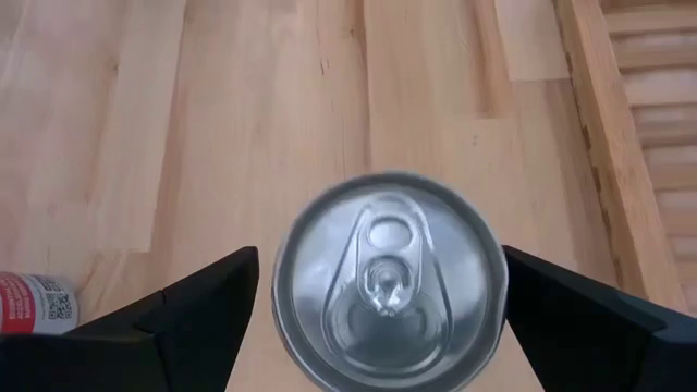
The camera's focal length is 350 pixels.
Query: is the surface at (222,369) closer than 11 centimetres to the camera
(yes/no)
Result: Yes.
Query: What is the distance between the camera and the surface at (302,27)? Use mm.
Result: Roughly 258 millimetres from the viewpoint.
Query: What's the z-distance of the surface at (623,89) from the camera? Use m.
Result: It's 0.204 metres away.
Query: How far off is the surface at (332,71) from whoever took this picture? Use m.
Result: About 0.245 metres from the camera.
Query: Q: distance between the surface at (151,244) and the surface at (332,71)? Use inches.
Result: Best guess: 6.4 inches.
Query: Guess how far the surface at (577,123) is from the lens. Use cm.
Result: Maybe 22.0 centimetres.
